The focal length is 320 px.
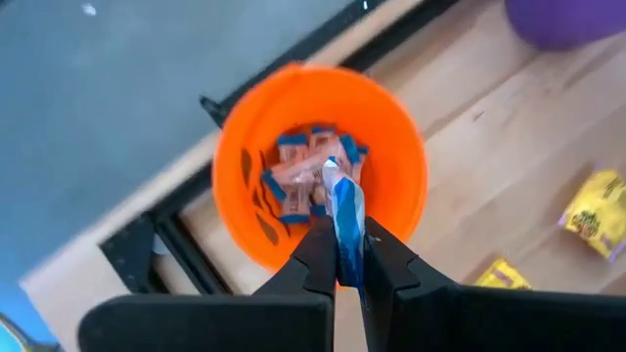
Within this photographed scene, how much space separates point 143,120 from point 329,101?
3.808 ft

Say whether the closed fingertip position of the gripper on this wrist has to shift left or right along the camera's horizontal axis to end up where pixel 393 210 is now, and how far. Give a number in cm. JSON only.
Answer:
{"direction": "right", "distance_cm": 4.8}

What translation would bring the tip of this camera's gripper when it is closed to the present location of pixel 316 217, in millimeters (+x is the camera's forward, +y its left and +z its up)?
(204, 9, -19)

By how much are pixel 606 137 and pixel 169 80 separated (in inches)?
49.82

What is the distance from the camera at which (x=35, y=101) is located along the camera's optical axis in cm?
121.7

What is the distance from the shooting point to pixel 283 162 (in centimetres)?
32.0

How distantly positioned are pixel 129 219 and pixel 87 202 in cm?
111.0

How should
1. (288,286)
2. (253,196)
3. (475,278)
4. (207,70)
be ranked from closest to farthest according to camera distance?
(288,286)
(253,196)
(475,278)
(207,70)

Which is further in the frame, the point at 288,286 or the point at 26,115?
the point at 26,115

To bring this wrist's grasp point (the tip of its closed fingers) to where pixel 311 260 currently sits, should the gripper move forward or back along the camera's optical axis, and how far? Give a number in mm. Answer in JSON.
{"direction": "back", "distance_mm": 38}

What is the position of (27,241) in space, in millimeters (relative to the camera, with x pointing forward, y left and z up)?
(1214, 1113, -241)

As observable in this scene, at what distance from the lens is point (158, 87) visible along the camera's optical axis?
3.928ft

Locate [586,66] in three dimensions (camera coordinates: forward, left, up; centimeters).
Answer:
(31.8, -27.5, 11.4)

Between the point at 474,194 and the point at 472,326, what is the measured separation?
12.61 inches

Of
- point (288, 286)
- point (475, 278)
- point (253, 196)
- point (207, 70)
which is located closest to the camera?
point (288, 286)

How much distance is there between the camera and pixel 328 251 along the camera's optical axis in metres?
0.076

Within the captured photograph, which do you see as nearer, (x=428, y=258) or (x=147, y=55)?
(x=428, y=258)

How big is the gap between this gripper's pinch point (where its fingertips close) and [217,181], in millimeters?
136

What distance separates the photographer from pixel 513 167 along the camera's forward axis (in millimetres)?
320

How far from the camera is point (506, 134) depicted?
1.054 feet

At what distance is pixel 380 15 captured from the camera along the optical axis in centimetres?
32.2

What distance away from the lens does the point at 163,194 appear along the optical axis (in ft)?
1.092

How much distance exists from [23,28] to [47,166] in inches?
21.62

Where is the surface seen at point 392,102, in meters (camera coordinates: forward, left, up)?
(0.211, -0.052, 0.051)

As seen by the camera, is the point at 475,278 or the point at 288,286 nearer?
the point at 288,286

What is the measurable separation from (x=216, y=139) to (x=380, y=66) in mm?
187

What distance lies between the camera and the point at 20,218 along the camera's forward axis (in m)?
1.219
